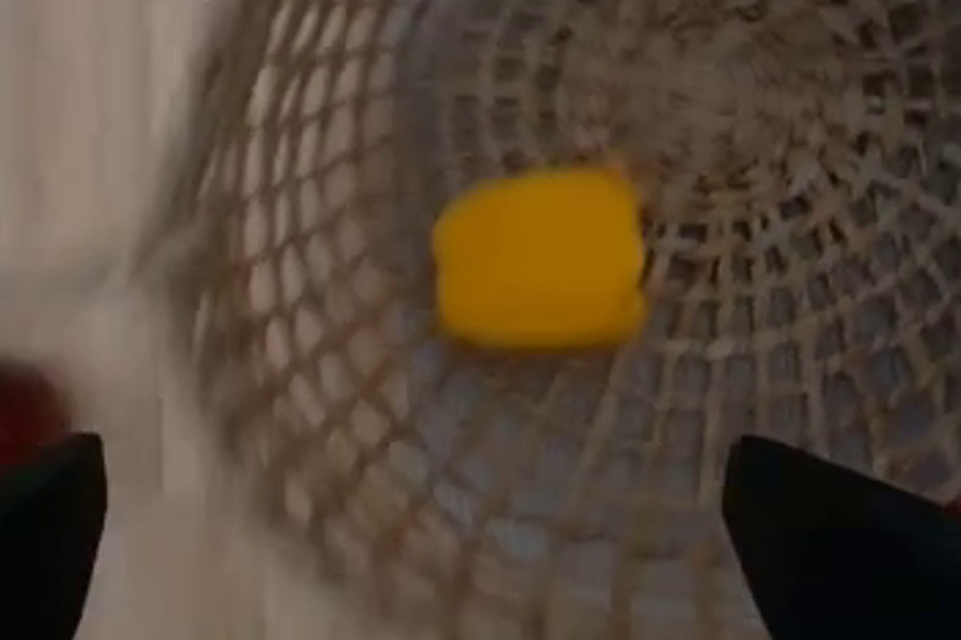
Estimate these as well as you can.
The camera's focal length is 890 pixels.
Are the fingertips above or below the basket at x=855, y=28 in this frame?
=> Below
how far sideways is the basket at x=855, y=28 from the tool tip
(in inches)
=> 7.9 in right
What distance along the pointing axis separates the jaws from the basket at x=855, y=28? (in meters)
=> About 0.296 m
